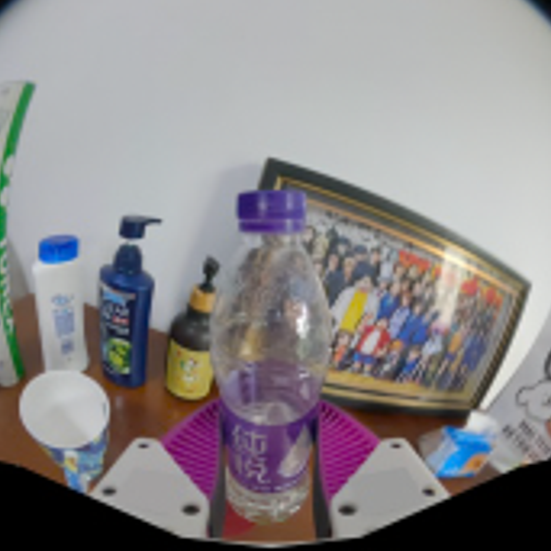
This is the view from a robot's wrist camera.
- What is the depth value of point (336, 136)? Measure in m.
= 0.403
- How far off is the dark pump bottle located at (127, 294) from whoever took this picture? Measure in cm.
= 29.3
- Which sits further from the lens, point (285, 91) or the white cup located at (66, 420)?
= point (285, 91)
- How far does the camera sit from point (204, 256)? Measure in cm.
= 46.0
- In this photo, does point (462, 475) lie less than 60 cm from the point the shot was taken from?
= Yes.
